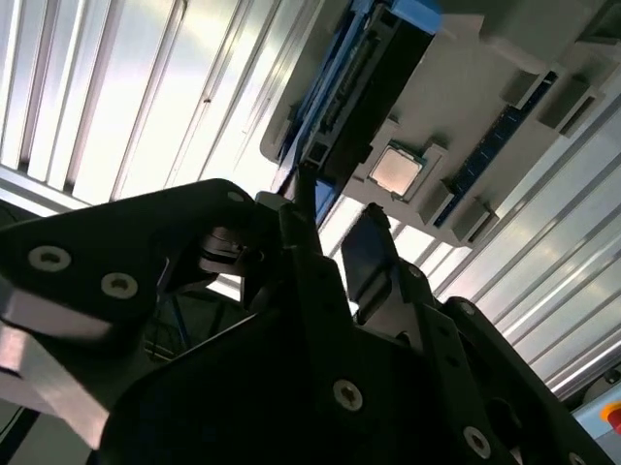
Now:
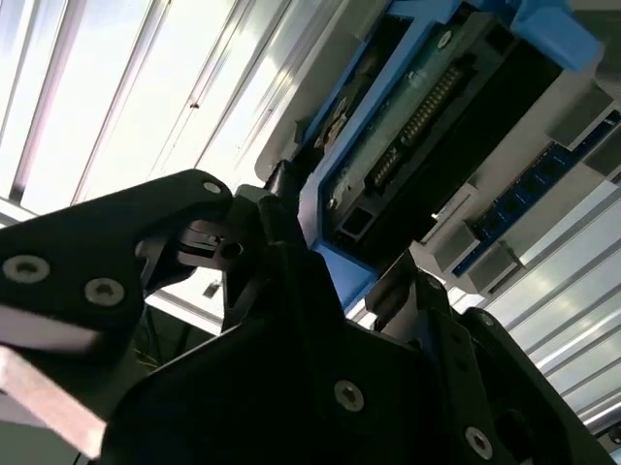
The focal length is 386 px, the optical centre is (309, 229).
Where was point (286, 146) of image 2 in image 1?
[282, 126]
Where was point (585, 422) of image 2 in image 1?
[583, 367]
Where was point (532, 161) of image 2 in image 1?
[492, 122]
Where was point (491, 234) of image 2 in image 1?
[463, 188]
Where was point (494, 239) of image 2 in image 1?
[465, 192]
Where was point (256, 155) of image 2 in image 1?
[260, 137]
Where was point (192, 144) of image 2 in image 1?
[207, 134]
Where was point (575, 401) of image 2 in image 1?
[571, 346]
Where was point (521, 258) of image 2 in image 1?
[497, 210]
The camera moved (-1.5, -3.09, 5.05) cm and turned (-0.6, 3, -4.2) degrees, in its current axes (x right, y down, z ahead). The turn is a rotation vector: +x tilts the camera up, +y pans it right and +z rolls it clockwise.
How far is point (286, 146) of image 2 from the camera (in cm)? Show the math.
Match in image 1: (282, 126)
Lens distortion: small
Corrected for the turn = (282, 126) rotated by (0.6, -3, 4.2) degrees = (269, 119)
Parallax in y = 119 - 146 = -27 px
Pixels from centre = 119 - 229 = -110 px
Depth = (focal length × move down - pixels from centre × move ahead) / parallax = (386 × (-3.09) - (-110) × 5.05) / (-27) = (-1192.74 - (-555.5)) / (-27) = -637.24 / (-27) = 23.6 cm
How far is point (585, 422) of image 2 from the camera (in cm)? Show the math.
Match in image 1: (583, 367)
Lens distortion: small
Corrected for the turn = (583, 367) rotated by (0.6, -3, 4.2) degrees = (543, 376)
Parallax in y = 376 - 422 = -46 px
Pixels from centre = 376 - 229 = 147 px
Depth = (focal length × move down - pixels from centre × move ahead) / parallax = (386 × (-3.09) - 147 × 5.05) / (-46) = (-1192.74 - 742.35) / (-46) = -1935.09 / (-46) = 42.1 cm
